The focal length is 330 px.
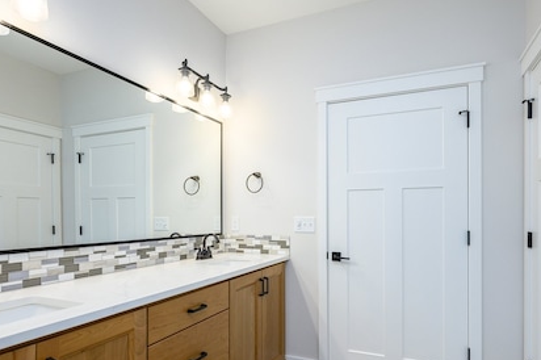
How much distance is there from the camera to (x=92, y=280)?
1619 mm

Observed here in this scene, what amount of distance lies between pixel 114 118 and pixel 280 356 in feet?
6.50

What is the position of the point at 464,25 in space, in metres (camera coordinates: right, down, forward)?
(1.27, -0.99, 2.23)

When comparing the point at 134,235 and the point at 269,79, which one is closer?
the point at 134,235

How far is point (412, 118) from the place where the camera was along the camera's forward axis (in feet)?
7.46

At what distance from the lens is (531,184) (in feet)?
6.04

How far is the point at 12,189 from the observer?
143 centimetres

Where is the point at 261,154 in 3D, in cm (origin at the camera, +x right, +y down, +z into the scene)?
(-6, -19, 274)

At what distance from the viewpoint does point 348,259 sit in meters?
2.36

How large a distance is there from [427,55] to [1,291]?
8.85ft

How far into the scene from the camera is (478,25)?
2.19 metres

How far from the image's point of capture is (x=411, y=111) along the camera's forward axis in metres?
2.28

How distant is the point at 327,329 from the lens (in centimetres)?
236

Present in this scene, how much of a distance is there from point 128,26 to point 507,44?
2319 mm

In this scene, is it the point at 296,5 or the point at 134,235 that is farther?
the point at 296,5

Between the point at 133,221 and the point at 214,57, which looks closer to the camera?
the point at 133,221

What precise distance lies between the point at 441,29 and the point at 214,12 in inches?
65.5

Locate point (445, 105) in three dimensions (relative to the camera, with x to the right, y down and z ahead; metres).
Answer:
(1.16, -0.48, 2.20)

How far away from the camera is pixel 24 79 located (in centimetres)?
153

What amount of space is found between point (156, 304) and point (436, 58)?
2269 mm

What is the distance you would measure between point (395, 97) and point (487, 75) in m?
0.56
